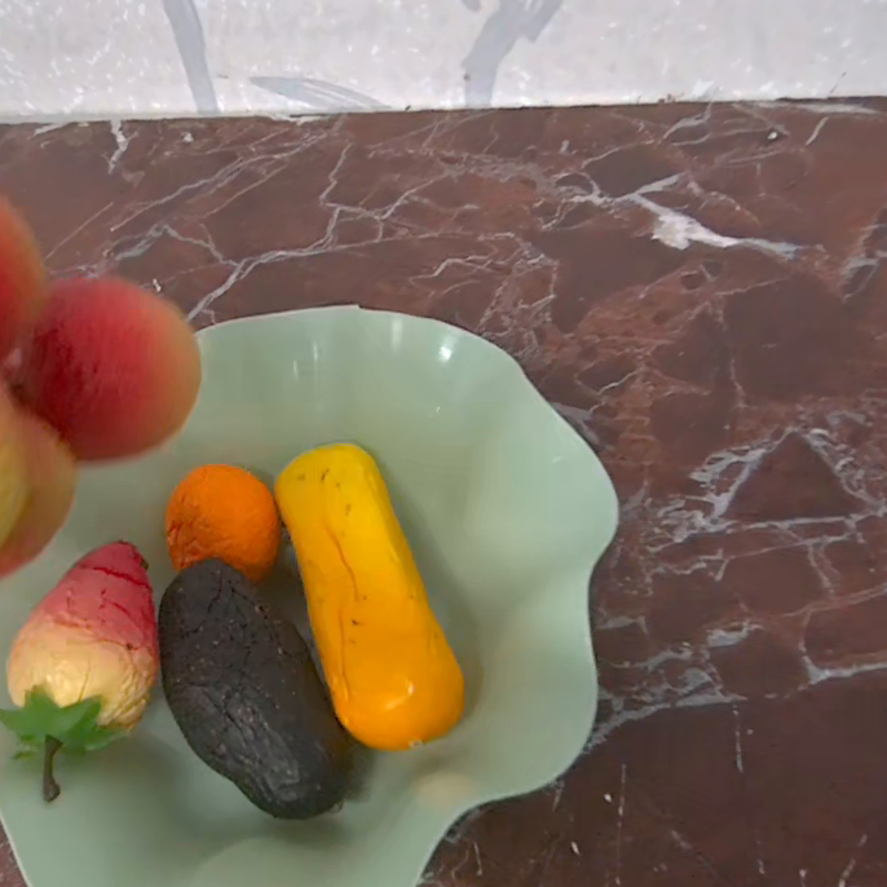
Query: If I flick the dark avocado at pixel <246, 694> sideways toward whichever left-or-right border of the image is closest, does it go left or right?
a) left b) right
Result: a
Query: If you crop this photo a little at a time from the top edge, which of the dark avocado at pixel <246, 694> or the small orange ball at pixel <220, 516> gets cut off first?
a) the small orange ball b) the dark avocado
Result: a
